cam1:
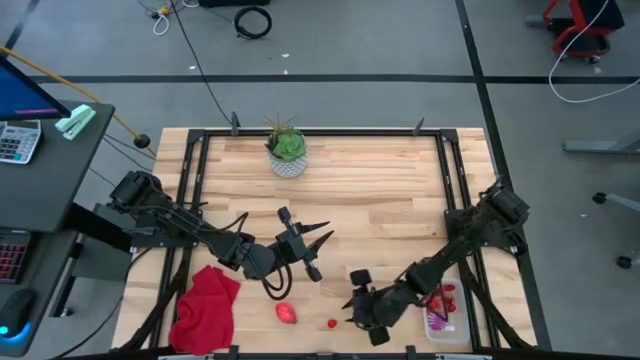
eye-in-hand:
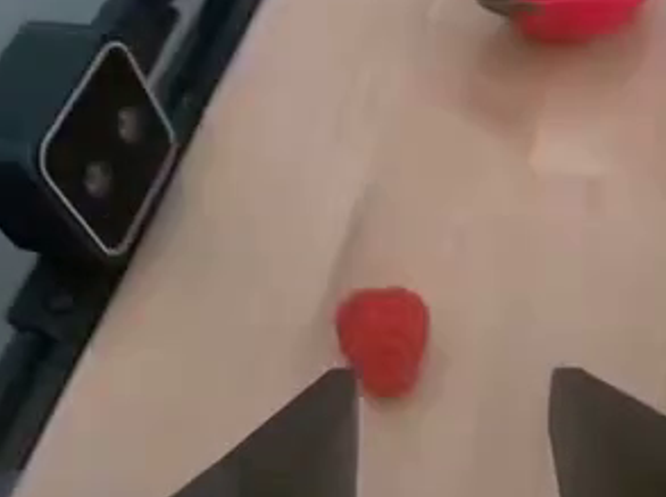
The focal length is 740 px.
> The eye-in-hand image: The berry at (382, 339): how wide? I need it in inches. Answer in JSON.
{"estimate_in": 0.8}
